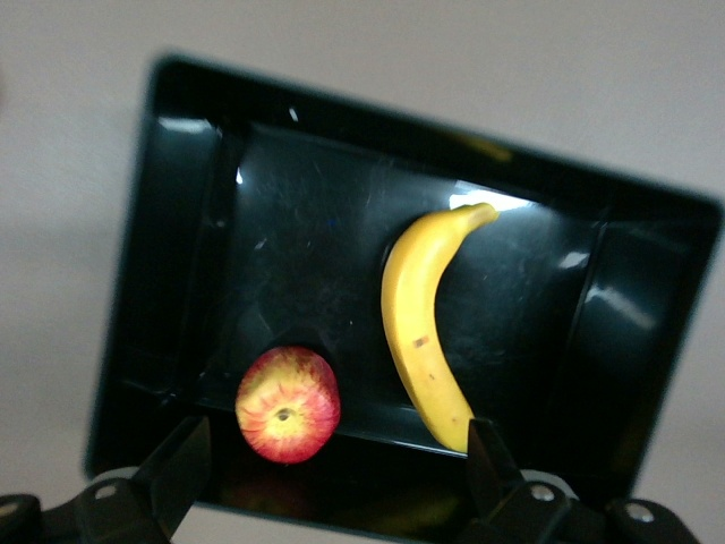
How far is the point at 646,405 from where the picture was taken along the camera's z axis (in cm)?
28.0

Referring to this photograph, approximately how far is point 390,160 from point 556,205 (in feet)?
0.43

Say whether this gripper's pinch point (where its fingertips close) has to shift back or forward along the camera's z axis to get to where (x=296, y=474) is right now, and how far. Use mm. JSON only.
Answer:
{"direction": "forward", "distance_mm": 133}

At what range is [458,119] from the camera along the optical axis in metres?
0.32

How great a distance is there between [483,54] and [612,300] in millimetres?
200

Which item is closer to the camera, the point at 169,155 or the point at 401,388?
the point at 169,155

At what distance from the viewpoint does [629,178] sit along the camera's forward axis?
0.809 ft

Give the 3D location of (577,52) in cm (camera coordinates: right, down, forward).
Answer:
(15.2, -16.2, 31.4)

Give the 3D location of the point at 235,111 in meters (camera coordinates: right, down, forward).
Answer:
(-0.087, -0.110, 0.291)

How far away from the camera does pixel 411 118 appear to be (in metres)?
0.23

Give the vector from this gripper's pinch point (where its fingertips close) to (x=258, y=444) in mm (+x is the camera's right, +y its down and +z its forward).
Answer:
(-59, 46, 117)

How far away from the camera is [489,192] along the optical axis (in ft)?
1.07

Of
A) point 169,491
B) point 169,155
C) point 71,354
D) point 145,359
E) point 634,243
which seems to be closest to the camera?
point 169,491

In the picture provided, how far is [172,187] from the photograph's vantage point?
26.4cm

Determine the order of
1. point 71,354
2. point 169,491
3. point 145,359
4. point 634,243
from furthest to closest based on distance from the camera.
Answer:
1. point 71,354
2. point 634,243
3. point 145,359
4. point 169,491

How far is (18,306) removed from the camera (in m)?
0.33

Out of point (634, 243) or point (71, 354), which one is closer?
point (634, 243)

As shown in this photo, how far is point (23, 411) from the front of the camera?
1.107 ft

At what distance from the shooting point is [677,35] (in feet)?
1.03

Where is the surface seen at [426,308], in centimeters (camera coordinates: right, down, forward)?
(4.1, 2.2, 29.8)

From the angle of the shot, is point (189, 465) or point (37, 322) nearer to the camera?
point (189, 465)

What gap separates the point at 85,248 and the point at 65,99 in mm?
105

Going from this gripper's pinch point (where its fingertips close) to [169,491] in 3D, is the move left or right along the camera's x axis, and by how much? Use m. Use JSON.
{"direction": "left", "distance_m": 0.044}

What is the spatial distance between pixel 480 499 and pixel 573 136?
282 mm

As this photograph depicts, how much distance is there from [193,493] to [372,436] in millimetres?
232

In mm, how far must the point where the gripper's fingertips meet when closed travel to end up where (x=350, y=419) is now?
192

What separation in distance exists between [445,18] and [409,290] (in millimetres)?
193
